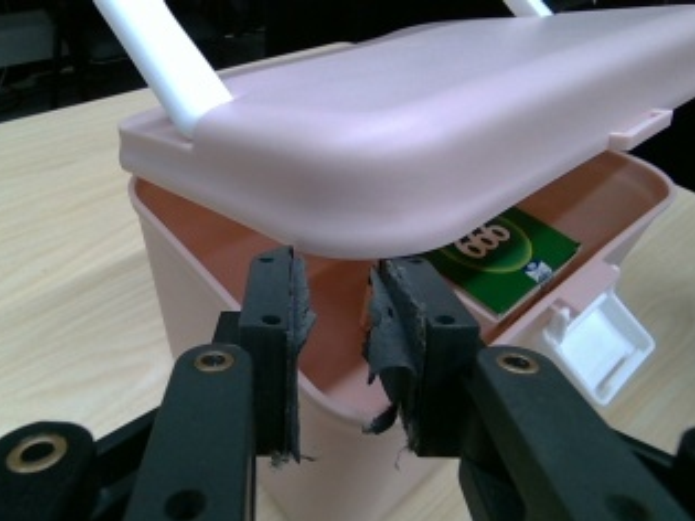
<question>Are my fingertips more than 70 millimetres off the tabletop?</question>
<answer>yep</answer>
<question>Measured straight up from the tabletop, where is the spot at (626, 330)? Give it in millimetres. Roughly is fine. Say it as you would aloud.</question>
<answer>one hundred eight millimetres</answer>
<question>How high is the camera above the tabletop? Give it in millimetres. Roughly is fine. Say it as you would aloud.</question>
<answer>two hundred forty-four millimetres</answer>
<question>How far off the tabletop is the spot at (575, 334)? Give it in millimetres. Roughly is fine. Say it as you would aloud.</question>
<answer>one hundred twelve millimetres</answer>
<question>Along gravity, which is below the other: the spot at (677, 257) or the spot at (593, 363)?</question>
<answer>the spot at (677, 257)</answer>
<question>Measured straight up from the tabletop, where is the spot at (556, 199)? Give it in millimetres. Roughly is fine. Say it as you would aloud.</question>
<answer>ninety millimetres</answer>
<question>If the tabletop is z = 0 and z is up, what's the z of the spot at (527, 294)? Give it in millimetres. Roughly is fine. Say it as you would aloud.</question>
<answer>eighty-one millimetres</answer>
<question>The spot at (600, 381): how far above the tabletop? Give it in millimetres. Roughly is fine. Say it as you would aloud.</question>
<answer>one hundred four millimetres</answer>
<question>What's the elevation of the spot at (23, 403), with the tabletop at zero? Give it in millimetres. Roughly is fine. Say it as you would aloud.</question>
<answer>zero millimetres</answer>
